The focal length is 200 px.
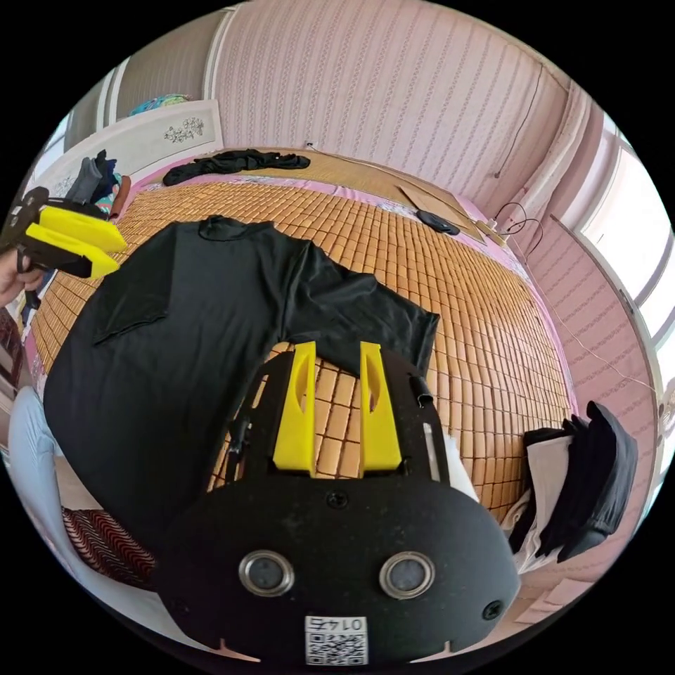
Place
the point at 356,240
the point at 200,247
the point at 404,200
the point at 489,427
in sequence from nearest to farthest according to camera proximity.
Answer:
1. the point at 489,427
2. the point at 200,247
3. the point at 356,240
4. the point at 404,200

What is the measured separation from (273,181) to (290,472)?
859mm

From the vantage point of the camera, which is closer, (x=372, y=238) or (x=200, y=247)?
(x=200, y=247)

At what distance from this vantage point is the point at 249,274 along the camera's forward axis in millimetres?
306

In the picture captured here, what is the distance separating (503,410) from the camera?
261 millimetres

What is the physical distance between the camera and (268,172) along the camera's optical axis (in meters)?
0.63

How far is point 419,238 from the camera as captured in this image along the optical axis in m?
0.49

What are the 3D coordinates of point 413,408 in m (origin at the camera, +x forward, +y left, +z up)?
(0.075, -0.031, -0.026)

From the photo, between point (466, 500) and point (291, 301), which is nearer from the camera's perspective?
point (466, 500)

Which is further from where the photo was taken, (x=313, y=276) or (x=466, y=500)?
(x=313, y=276)

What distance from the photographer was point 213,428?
18.2 centimetres

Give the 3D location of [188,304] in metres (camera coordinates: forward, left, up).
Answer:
(0.257, 0.236, 0.064)

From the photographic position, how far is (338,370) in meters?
0.25

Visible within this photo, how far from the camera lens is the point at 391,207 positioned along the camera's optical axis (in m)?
0.59

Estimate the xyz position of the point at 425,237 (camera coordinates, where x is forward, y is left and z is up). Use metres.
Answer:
(0.507, -0.262, 0.321)

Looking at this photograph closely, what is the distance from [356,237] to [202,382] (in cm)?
42.2

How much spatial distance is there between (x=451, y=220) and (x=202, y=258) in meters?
0.93

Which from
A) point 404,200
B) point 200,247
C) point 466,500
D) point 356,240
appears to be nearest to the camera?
point 466,500

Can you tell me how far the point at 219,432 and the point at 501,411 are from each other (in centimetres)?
42.3

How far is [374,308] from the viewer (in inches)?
12.47

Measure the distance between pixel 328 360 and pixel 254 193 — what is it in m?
0.61

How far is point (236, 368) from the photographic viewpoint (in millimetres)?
221

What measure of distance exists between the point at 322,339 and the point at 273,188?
0.62 metres
